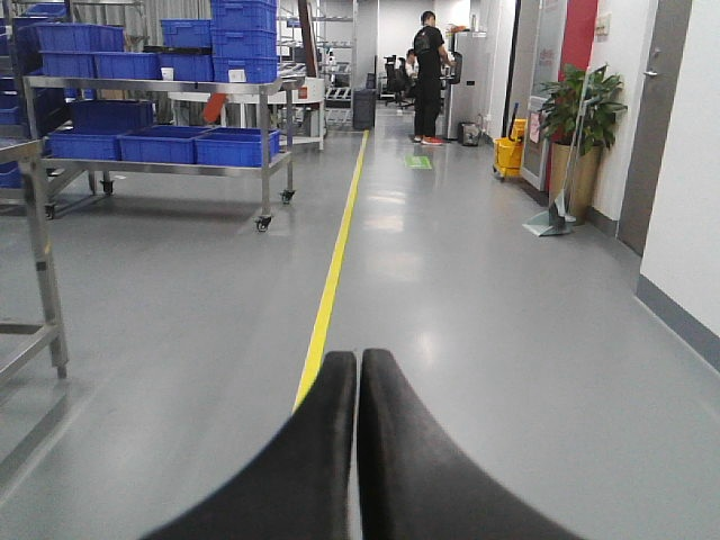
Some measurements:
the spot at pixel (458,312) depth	2.41 m
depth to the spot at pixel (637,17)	3.31 m
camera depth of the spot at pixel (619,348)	2.14 m
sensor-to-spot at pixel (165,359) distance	1.97 m
